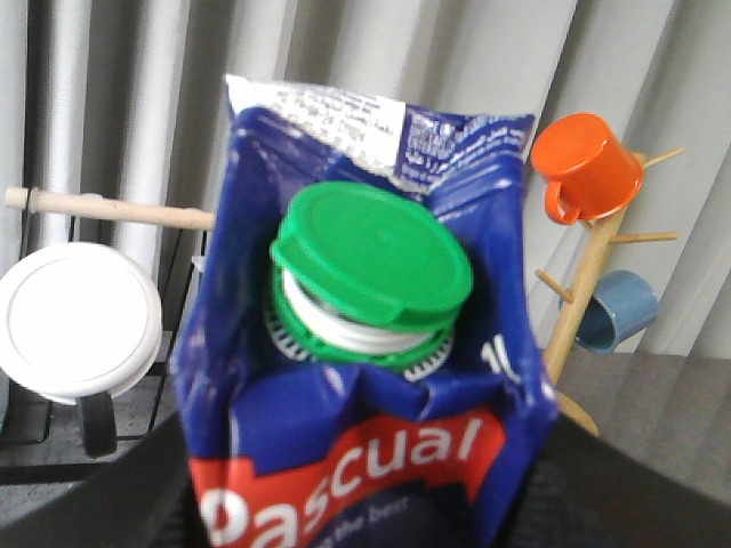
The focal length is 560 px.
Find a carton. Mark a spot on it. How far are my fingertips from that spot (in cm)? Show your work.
Where the fingertips would meet: at (363, 411), depth ≈ 11.6 cm
Carton: at (366, 401), depth ≈ 7.1 cm
Forward = object depth - fingertip depth = 7.1 - 11.6 = -4.5 cm
Right of the fingertips ≈ 0.0 cm
Down from the fingertips ≈ -1.4 cm
Total distance = sqrt(forward^2 + right^2 + down^2) = sqrt((-4.5)^2 + 0.0^2 + (-1.4)^2) = 4.7 cm
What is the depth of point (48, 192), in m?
0.359
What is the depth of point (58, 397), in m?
0.296
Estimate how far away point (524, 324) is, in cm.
7.5
